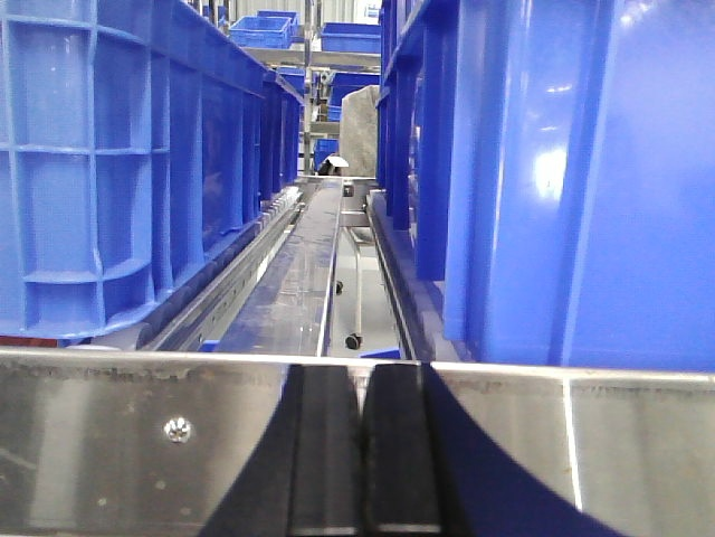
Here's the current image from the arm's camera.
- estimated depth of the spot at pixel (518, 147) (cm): 19.4
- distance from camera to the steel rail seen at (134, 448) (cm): 20.4
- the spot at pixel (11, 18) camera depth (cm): 20.9
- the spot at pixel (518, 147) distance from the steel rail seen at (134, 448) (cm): 17.7
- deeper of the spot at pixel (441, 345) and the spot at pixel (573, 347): spot at pixel (441, 345)
